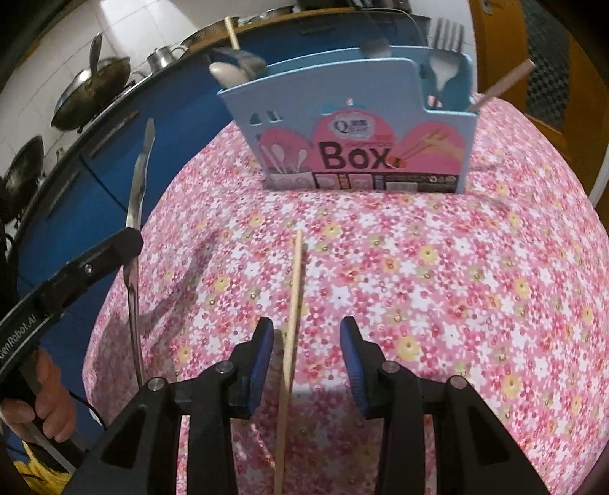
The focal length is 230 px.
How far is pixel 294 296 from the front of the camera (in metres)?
0.145

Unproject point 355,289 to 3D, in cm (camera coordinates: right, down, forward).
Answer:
(3.0, 1.5, 13.7)

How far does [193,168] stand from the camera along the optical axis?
302 millimetres

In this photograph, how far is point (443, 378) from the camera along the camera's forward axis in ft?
0.309

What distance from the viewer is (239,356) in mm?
88

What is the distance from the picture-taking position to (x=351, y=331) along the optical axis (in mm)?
105

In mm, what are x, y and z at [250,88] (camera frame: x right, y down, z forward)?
(-38, -123, 126)

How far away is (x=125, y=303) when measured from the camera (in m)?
0.201

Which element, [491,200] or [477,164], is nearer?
[491,200]

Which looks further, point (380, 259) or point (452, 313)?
point (380, 259)

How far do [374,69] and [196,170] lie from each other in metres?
0.289

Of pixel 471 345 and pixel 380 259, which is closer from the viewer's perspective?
pixel 471 345

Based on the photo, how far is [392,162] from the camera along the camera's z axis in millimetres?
153

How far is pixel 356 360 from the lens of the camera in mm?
86

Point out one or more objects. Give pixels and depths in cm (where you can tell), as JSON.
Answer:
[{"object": "chopstick", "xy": [502, 86]}, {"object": "spoon", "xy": [228, 72], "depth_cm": 13.5}, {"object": "light blue utensil box", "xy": [353, 126], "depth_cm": 13.6}, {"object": "spatula", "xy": [139, 182], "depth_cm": 11.7}]

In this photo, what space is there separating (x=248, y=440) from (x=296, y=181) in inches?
7.98

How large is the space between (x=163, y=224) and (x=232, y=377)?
0.253 meters

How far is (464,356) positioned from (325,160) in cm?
16.4
